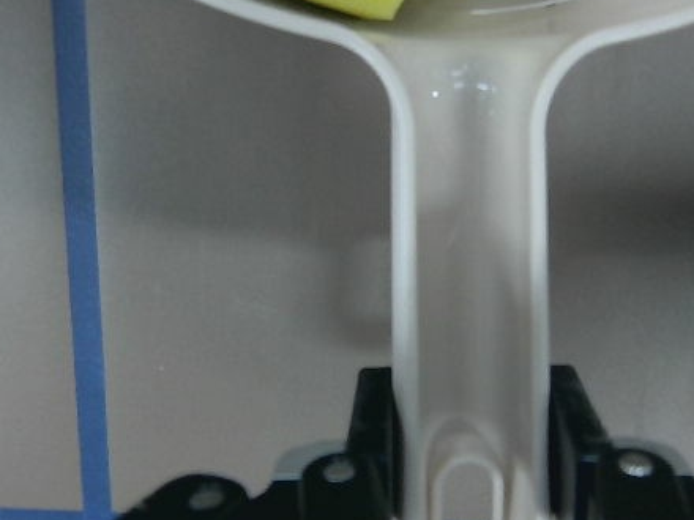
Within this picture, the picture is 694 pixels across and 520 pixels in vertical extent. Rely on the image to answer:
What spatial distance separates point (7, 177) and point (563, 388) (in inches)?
7.31

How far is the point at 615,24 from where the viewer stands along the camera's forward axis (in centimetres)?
14.6

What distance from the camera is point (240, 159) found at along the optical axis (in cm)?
23.4

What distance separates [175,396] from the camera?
25.7 centimetres

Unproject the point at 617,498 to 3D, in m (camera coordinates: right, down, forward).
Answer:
(0.037, 0.033, 0.099)

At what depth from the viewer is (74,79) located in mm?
231

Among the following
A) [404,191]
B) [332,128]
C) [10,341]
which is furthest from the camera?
[10,341]

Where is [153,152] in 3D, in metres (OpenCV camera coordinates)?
(-0.060, -0.034, 0.235)

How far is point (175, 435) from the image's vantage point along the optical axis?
0.855 ft

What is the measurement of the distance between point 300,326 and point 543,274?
0.117 metres

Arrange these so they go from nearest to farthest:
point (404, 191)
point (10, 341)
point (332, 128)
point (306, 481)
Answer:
point (306, 481), point (404, 191), point (332, 128), point (10, 341)

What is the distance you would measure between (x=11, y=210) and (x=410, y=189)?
15.1 centimetres

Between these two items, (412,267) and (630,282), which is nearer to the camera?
(412,267)

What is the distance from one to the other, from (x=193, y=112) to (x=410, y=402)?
0.128 metres

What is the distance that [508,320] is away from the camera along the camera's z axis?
0.493ft

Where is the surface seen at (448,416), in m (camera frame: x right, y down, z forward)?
(0.021, 0.033, 0.153)

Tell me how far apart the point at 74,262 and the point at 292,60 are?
0.096 metres

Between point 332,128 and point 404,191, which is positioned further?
point 332,128

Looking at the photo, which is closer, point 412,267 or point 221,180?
point 412,267

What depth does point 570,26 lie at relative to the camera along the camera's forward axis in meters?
0.161

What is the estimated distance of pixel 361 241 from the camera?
0.239m

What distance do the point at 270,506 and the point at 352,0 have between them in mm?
108

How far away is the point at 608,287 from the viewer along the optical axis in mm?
237
